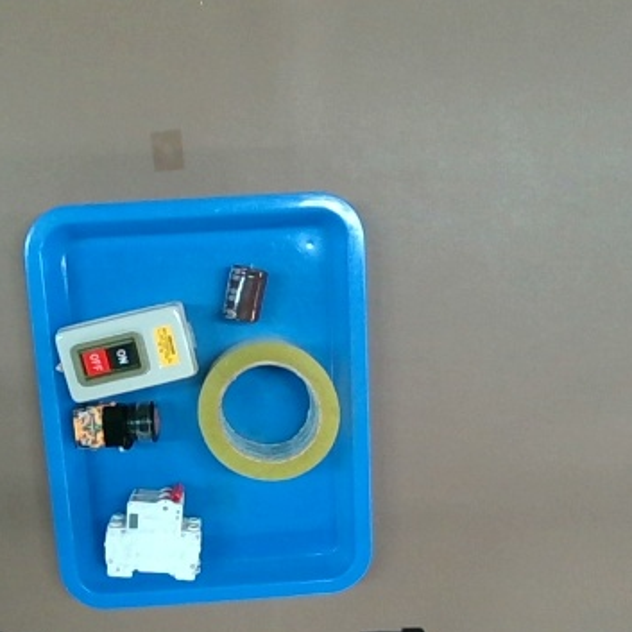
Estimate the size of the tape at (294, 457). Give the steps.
True size ≈ 10.9 cm
Edges: (199, 410), (339, 410)
Apparent size = 339 − 199 = 140 px
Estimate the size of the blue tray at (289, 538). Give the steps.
True size ≈ 33.2 cm
Edges: (192, 199), (215, 601)
Apparent size = √((215 − 192)² + (601 − 199)²) = 403 px
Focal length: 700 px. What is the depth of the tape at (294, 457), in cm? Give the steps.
Depth = focal length × true size / apparent size = 700 × 10.9 / 140 = 54.5 cm
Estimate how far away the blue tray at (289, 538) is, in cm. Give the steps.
Depth = focal length × true size / apparent size = 700 × 33.2 / 403 = 57.7 cm
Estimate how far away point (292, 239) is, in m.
0.564
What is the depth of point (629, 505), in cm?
62.2
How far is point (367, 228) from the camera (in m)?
0.565
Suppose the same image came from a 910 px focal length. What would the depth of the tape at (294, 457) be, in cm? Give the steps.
Depth = focal length × true size / apparent size = 910 × 10.9 / 140 = 70.8 cm
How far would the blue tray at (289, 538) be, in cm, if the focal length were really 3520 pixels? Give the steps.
Depth = focal length × true size / apparent size = 3520 × 33.2 / 403 = 290.0 cm
